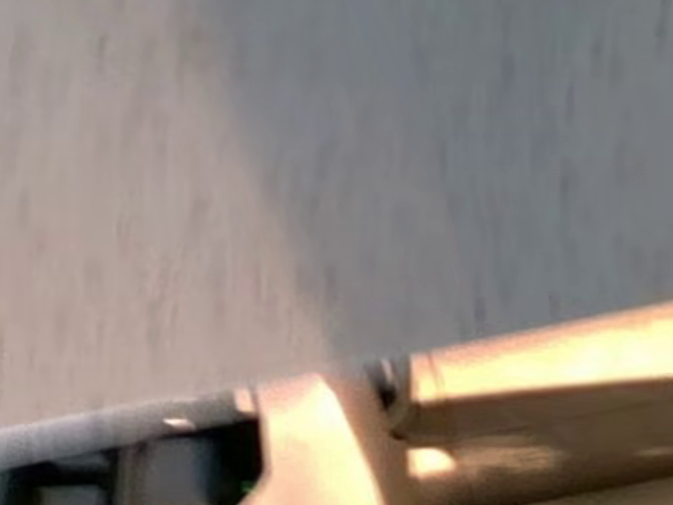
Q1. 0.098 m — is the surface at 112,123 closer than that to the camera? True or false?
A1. False.

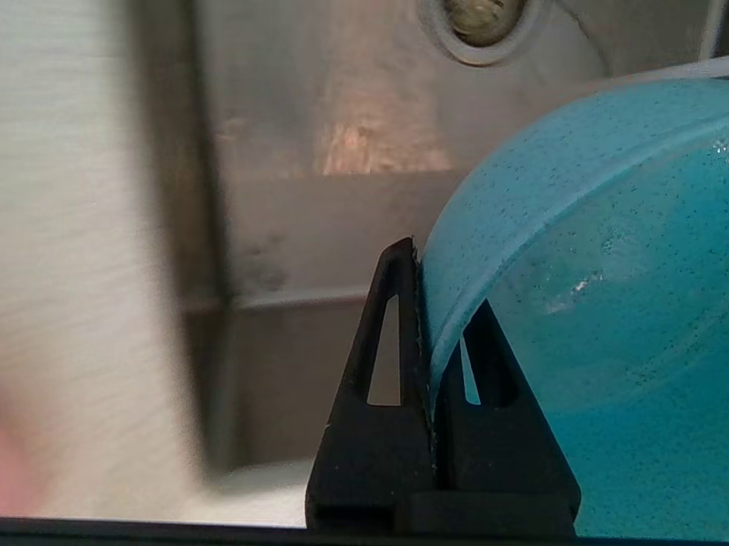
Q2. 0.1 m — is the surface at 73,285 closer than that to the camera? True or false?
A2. False.

